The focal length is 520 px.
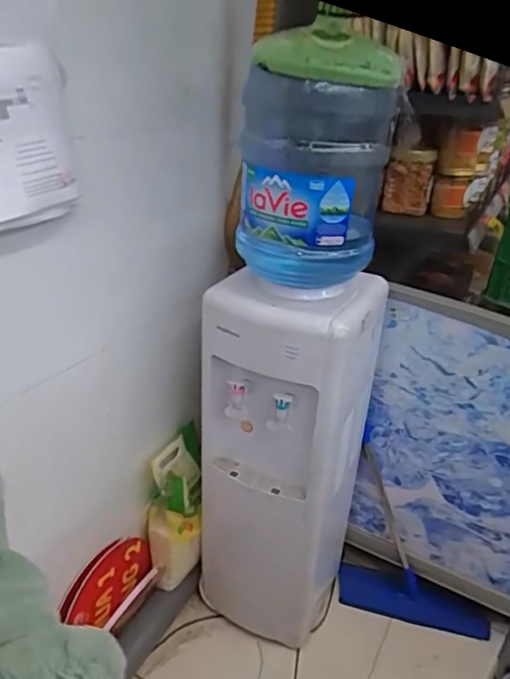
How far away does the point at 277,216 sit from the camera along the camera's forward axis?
903 mm

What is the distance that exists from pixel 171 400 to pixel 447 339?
2.012 feet

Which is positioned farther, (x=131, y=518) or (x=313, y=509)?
(x=131, y=518)

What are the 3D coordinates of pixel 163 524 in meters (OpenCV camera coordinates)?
(-0.230, 0.464, 1.307)

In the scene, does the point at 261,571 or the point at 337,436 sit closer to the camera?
the point at 337,436

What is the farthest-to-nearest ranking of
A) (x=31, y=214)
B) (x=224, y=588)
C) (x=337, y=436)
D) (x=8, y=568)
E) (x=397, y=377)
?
(x=224, y=588) → (x=397, y=377) → (x=337, y=436) → (x=31, y=214) → (x=8, y=568)

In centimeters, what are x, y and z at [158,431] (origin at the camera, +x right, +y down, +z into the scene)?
(-21.6, 20.7, 116.7)

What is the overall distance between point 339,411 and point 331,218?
0.35 meters

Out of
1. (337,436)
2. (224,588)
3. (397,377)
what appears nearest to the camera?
(337,436)

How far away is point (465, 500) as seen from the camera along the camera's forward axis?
4.086 ft

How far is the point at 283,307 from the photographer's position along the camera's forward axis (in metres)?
0.97

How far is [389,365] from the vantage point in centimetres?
120.3

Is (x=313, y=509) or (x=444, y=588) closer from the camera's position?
(x=313, y=509)

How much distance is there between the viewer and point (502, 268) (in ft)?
3.55

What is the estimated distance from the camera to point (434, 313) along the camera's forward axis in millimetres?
1117

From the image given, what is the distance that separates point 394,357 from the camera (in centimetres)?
119.0

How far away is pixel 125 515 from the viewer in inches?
48.86

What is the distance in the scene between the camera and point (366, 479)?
1.38 m

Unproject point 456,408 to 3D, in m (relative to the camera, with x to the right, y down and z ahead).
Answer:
(0.450, 0.154, 1.165)

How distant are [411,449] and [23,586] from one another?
106.6 centimetres

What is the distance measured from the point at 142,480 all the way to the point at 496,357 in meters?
0.83

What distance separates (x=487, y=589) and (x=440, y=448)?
41.3cm

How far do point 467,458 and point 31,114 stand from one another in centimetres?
110.5
